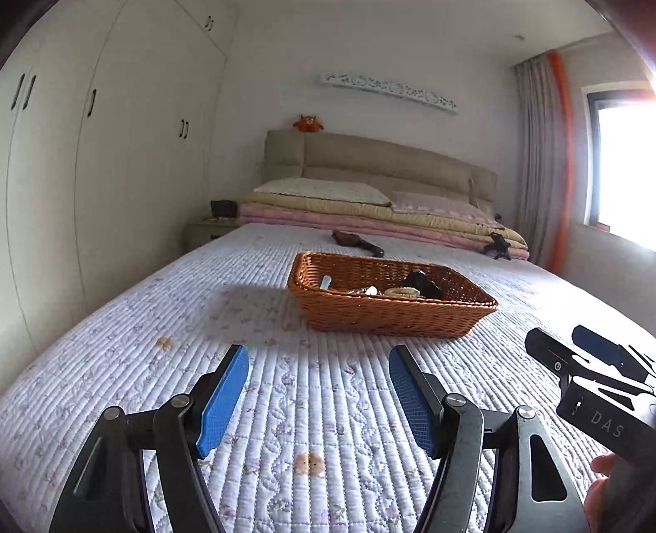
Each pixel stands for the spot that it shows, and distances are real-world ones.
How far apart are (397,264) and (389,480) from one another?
1.204ft

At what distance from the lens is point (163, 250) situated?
139.0 cm

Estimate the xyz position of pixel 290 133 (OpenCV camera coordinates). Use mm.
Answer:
(-262, -974, 1685)

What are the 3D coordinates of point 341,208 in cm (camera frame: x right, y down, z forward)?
(6.6, -28.8, 125.0)

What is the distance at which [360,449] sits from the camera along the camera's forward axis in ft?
0.503

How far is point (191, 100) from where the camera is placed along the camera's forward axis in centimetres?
132.7

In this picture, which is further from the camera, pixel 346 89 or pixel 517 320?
pixel 346 89

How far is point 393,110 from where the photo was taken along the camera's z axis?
5.718 feet

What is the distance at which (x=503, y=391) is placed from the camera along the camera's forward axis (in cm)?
21.3

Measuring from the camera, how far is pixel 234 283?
0.434 metres

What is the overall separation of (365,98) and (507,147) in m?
1.387

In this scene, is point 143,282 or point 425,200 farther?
point 425,200

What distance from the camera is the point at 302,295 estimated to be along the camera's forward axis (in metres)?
0.278

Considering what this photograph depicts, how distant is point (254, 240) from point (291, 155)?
3.788ft

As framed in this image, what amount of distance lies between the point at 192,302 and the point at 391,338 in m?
0.288

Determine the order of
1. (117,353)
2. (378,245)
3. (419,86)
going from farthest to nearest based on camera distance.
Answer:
(419,86), (378,245), (117,353)

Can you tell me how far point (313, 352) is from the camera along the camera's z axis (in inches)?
10.73
